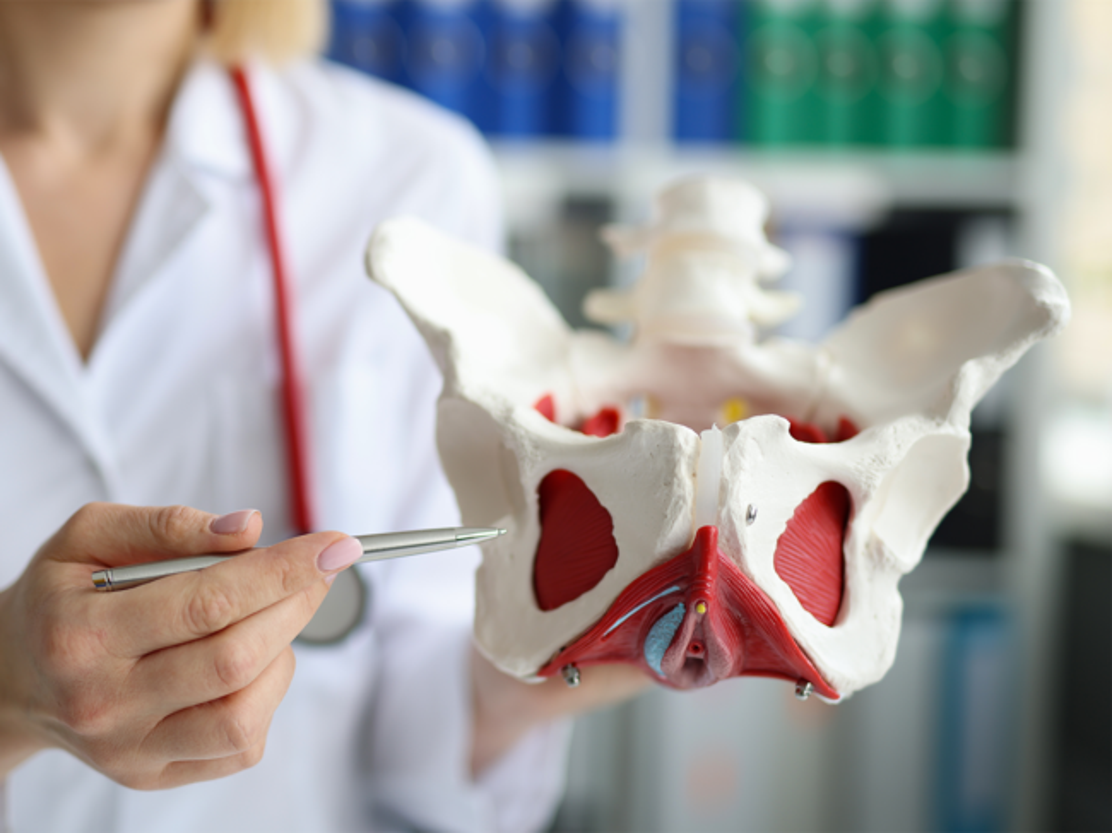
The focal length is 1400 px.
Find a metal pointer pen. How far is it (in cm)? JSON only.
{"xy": [370, 555], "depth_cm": 48.8}
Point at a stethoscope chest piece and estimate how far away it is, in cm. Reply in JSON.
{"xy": [337, 611], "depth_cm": 59.8}
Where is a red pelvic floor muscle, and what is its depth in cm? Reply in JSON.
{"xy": [700, 637], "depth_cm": 48.5}
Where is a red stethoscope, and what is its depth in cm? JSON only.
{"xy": [291, 390], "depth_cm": 75.0}
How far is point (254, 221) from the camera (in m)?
0.790
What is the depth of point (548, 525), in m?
0.528
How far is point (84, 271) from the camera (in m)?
0.753
